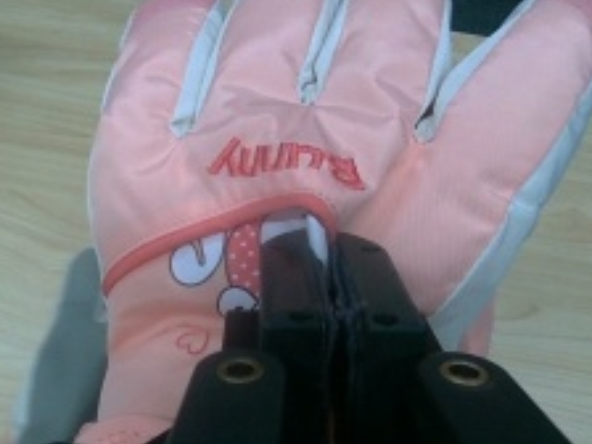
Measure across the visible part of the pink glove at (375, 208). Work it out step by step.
Actual span ≈ 10.4 cm
Edge pixels: (92, 194), (535, 216)
Apparent span = √((535 - 92)² + (216 - 194)²) = 444 px
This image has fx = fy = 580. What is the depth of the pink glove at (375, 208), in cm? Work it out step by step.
Distance from the camera = focal length × actual span / apparent span = 580 × 10.4 / 444 = 13.6 cm
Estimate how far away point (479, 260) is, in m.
0.124
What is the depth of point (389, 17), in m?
0.149
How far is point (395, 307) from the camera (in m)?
0.083
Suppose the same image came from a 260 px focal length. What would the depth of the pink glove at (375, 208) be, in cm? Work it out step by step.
Distance from the camera = focal length × actual span / apparent span = 260 × 10.4 / 444 = 6.1 cm
